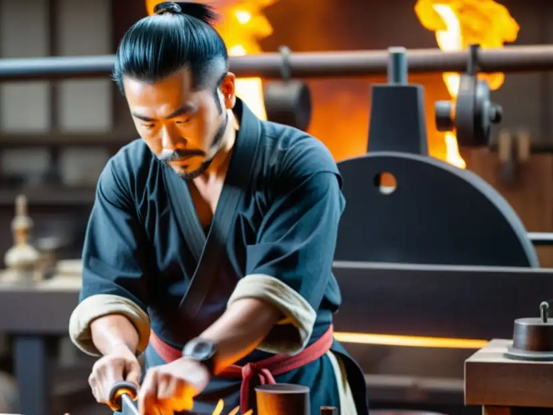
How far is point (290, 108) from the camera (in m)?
4.012
